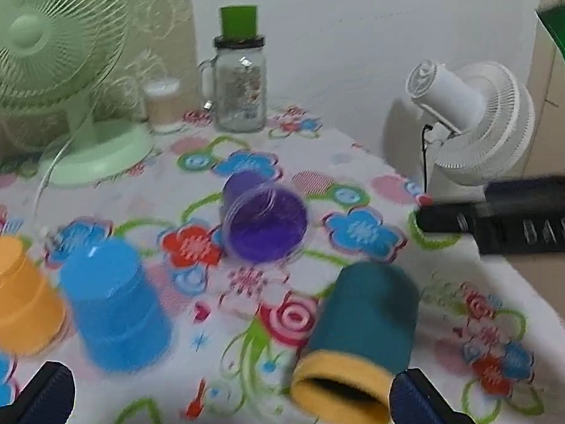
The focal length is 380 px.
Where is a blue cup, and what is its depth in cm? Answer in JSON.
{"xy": [117, 304], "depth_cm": 21.4}
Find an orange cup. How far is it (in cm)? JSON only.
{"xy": [12, 295], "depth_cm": 23.2}
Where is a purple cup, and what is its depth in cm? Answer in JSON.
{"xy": [266, 220], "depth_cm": 35.1}
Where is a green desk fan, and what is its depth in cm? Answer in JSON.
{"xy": [46, 53], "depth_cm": 31.2}
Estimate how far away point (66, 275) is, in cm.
21.7
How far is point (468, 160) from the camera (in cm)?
63.3
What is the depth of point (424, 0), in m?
0.631
